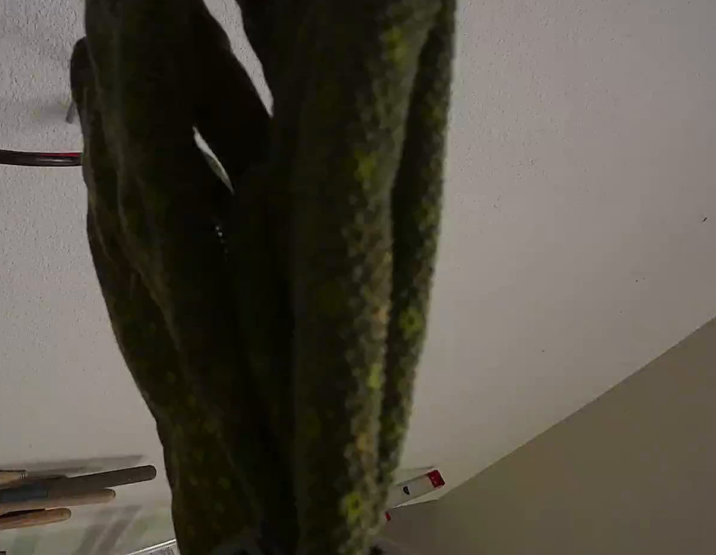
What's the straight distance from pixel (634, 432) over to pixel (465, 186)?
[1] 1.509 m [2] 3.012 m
1
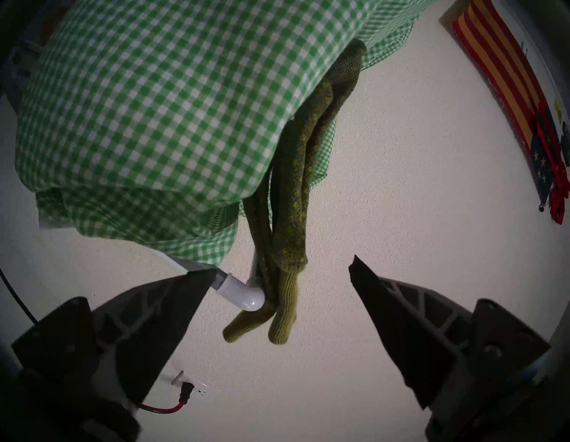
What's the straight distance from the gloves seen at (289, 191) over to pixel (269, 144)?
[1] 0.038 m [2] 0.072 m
1
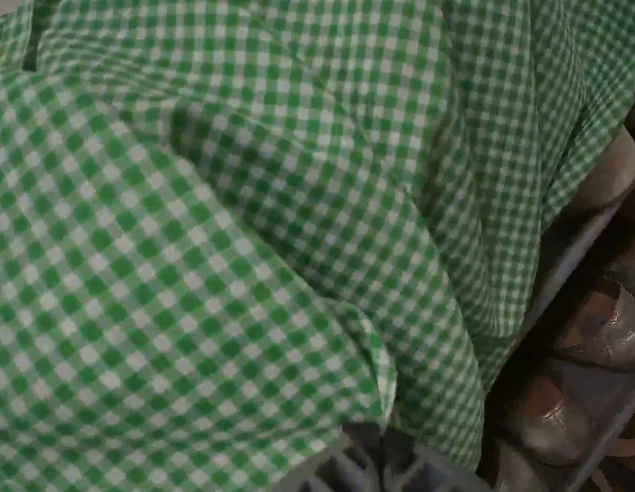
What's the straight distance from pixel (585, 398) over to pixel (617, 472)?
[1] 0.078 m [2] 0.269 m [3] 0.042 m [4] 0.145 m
4
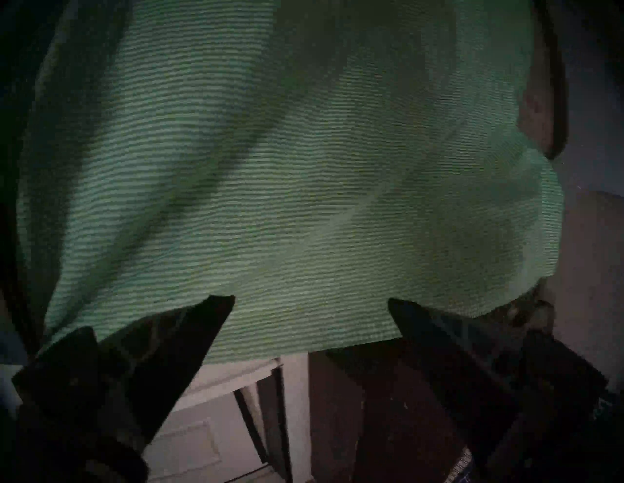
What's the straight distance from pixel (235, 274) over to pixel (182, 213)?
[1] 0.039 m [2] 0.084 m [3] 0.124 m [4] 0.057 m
2
